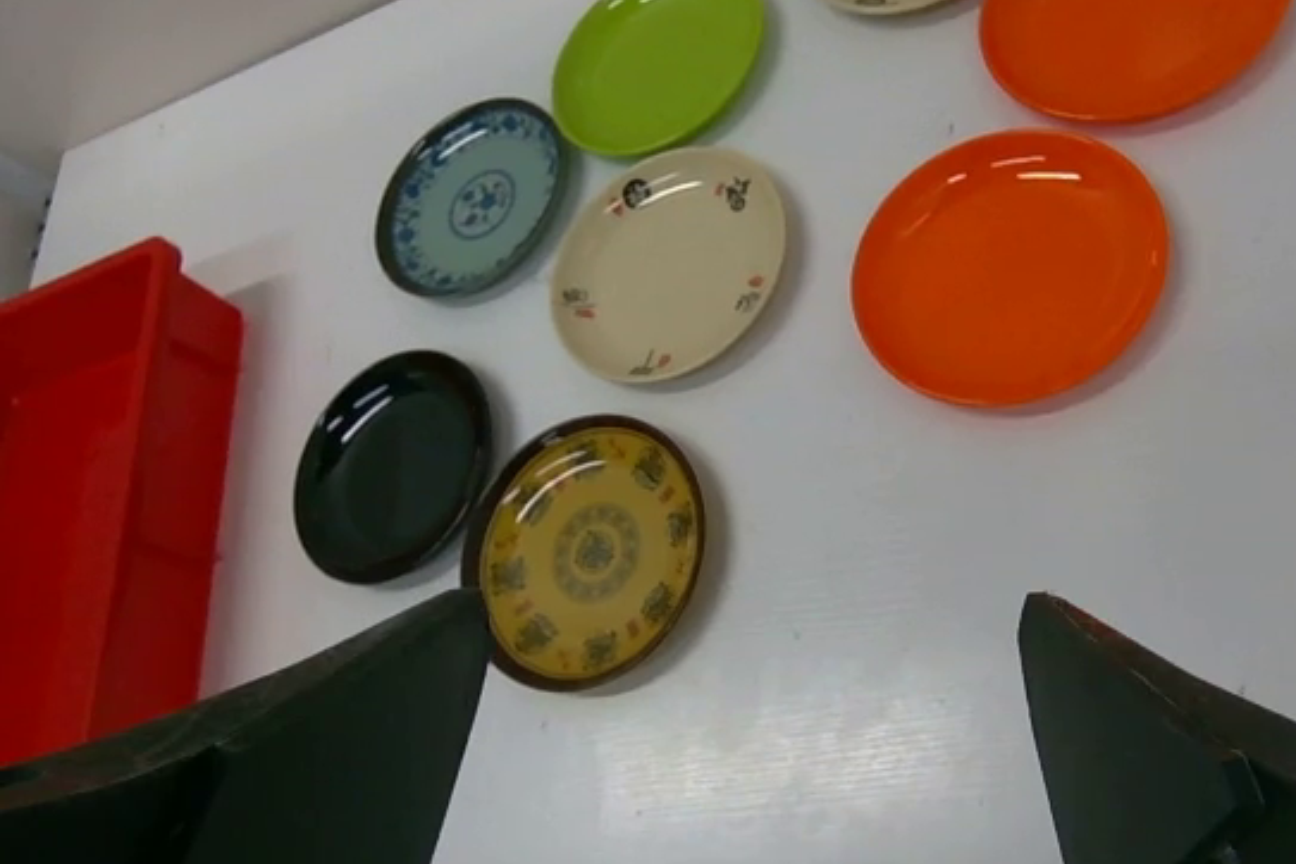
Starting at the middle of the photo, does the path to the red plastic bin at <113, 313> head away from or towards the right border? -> away from
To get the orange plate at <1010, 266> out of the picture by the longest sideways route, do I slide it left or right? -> left
